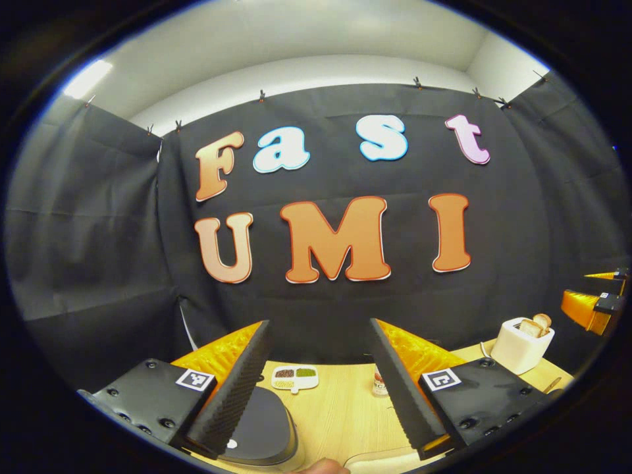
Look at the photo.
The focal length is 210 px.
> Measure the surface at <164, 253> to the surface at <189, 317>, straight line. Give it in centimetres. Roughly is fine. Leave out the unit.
42
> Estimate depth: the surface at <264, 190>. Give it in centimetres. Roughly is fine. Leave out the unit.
79
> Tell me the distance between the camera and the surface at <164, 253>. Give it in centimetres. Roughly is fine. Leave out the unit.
90
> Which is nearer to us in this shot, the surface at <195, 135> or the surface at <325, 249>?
surface at <325, 249>
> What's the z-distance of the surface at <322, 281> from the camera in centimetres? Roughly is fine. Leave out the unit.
72
